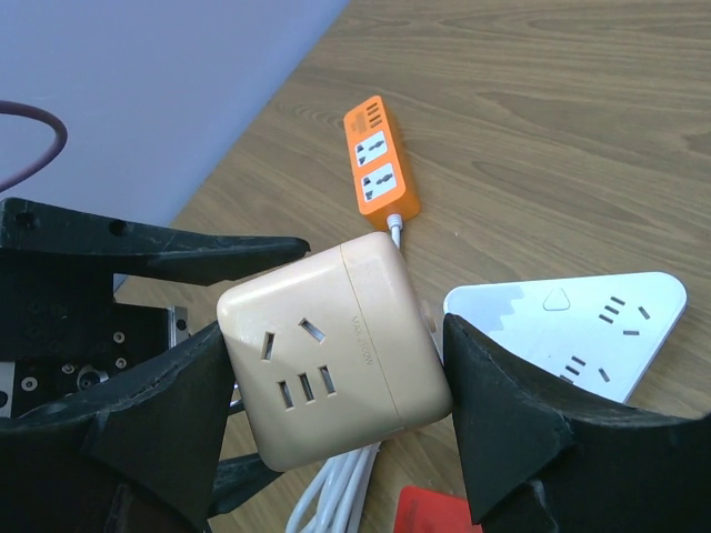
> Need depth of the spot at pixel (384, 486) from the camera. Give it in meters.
Roughly 0.305 meters from the viewpoint.
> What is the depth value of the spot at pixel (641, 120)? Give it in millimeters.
325 millimeters.
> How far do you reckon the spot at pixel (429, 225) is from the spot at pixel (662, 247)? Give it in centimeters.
Best guess: 17.5 centimeters.
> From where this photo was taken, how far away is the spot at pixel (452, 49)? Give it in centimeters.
I'd say 48.7 centimeters.
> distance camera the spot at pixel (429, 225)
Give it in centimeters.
It's about 39.0 centimeters away.
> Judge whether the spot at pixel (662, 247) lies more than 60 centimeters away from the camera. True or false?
false
